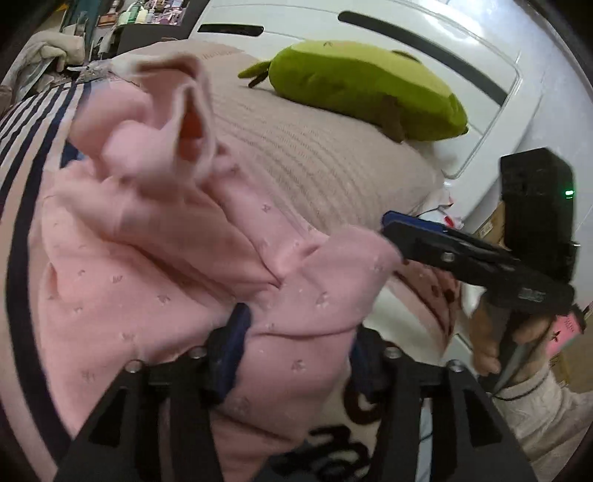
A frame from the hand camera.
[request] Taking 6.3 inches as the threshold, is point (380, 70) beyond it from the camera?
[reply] yes
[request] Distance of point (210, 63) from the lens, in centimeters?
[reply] 38.3 centimeters.
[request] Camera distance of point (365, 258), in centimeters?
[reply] Approximately 9.9 centimeters.
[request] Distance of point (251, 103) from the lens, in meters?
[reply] About 0.279 meters.
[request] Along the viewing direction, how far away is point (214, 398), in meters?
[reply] Point (214, 398) sits about 0.062 meters away.
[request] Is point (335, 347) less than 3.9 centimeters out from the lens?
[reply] no
